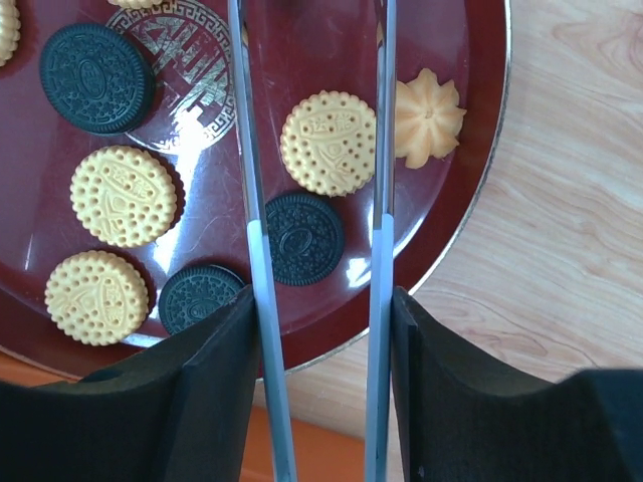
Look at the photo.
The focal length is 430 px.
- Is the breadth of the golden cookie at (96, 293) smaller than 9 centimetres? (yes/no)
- yes
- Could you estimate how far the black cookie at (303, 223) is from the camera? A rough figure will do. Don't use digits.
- twenty-one centimetres
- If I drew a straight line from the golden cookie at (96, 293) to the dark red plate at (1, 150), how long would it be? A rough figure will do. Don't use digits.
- eight centimetres
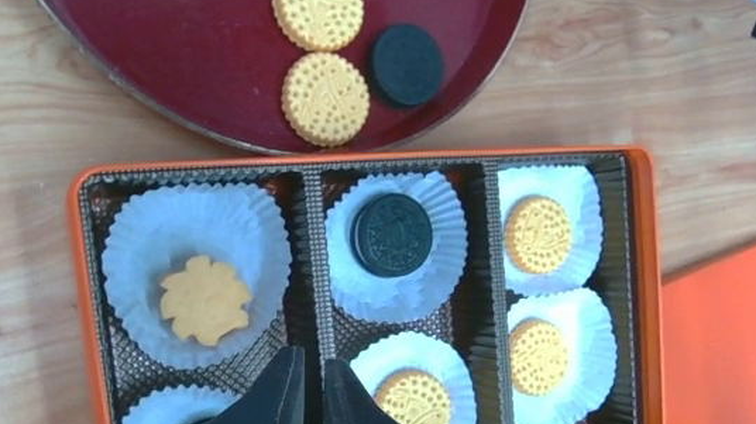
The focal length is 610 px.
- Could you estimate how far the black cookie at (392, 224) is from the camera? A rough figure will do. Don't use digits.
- thirty-three centimetres
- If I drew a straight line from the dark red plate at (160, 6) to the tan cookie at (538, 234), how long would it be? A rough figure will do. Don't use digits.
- twenty-five centimetres
